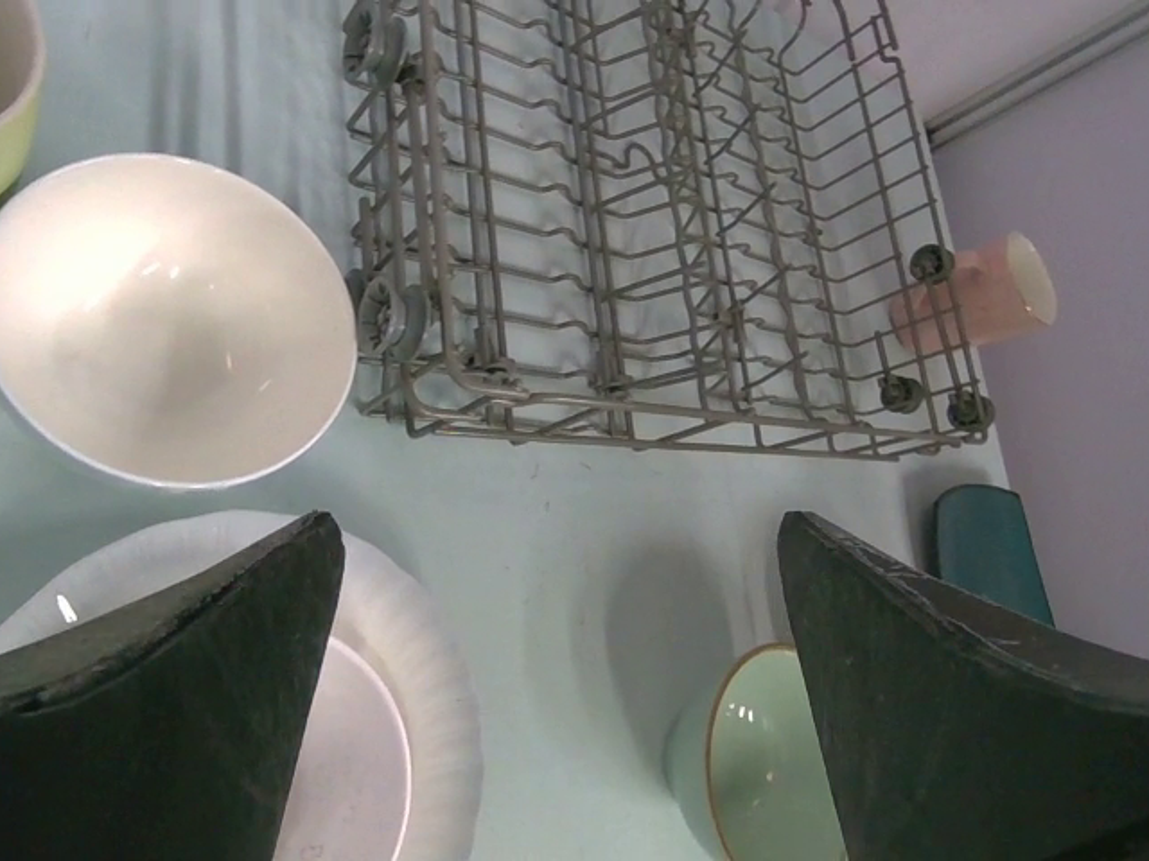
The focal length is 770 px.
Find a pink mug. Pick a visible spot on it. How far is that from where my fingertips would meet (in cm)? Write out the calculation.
Where the fingertips would meet: at (550, 524), depth: about 14.9 cm
Pink mug: at (999, 287), depth: about 60.2 cm
Forward = object depth - fingertip depth = 60.2 - 14.9 = 45.3 cm
Right of the fingertips: about 34.5 cm
Down from the fingertips: about -13.2 cm
Total distance = sqrt(forward^2 + right^2 + down^2) = sqrt(45.3^2 + 34.5^2 + (-13.2)^2) = 58.5 cm
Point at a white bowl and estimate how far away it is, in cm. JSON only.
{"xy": [164, 305], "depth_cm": 30.6}
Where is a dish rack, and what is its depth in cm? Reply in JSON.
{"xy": [645, 234], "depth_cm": 51.0}
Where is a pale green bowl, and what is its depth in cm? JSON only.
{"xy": [745, 770], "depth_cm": 42.2}
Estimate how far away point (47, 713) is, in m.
0.065
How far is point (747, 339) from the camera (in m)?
0.553
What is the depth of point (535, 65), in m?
0.480
